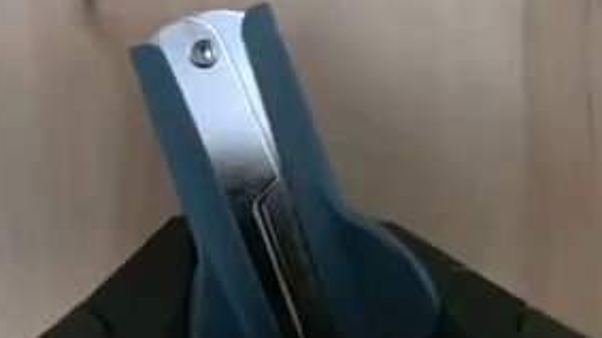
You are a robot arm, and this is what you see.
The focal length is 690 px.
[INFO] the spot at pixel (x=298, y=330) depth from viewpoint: 85 millimetres
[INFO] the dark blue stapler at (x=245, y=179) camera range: 84 millimetres
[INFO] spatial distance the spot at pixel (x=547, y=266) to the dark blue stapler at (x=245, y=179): 58 millimetres
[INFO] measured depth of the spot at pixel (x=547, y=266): 116 millimetres
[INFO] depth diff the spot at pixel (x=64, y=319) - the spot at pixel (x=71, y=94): -32 millimetres
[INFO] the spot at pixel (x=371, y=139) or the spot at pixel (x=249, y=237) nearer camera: the spot at pixel (x=249, y=237)
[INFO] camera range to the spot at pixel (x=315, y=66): 105 millimetres
